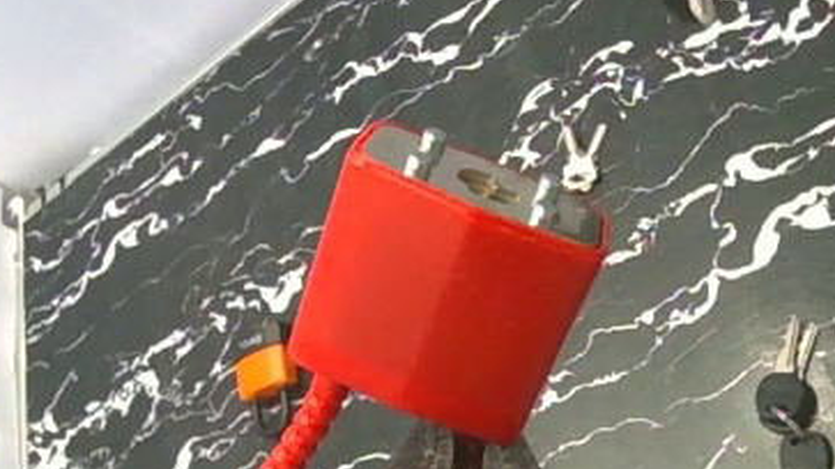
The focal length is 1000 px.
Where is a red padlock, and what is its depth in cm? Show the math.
Pixel: (456, 260)
Edges: (324, 230), (567, 334)
Apparent size = √((567 - 324)² + (334 - 230)²) = 264 px
Actual size ≈ 3.2 cm
Distance = focal length · actual size / apparent size = 1000 · 3.2 / 264 = 12.1 cm
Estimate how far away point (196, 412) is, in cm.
69.9
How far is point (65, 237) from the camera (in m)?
0.862
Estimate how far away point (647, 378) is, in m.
0.510
